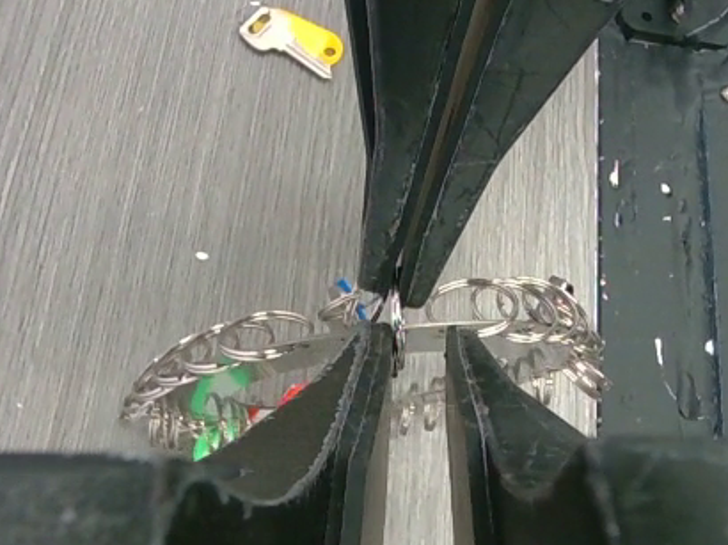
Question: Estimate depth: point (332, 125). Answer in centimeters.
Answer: 35.1

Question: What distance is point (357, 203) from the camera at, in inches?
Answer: 13.4

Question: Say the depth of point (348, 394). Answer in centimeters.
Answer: 10.3

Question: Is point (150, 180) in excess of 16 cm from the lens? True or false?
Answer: true

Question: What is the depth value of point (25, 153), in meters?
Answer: 0.335

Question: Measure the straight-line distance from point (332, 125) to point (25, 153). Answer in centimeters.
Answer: 14.3

